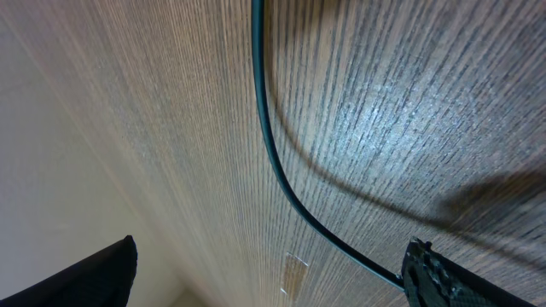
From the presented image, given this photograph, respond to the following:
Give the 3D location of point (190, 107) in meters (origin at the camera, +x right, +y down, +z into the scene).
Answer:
(-0.045, -0.026, 0.156)

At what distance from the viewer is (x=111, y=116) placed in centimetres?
26.6

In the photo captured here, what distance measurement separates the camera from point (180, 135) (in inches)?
7.43

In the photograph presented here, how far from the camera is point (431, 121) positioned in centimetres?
7.6

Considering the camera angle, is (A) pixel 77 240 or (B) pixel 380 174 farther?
(A) pixel 77 240

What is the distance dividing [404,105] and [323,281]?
0.147 metres

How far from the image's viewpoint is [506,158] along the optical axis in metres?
0.070

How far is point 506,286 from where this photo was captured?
0.307ft

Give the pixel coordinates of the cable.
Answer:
(272,162)

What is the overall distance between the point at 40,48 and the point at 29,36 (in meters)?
0.015

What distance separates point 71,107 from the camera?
1.165 ft

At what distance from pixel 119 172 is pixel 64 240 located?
179mm

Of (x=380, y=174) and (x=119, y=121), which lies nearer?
(x=380, y=174)

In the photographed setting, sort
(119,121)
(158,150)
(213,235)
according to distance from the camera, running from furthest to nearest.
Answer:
(213,235) → (119,121) → (158,150)

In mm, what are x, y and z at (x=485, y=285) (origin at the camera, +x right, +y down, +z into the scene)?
(50, 31, 64)

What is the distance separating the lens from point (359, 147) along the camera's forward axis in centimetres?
9.7

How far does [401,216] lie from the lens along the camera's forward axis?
10.5cm

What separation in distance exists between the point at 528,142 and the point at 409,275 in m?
0.052
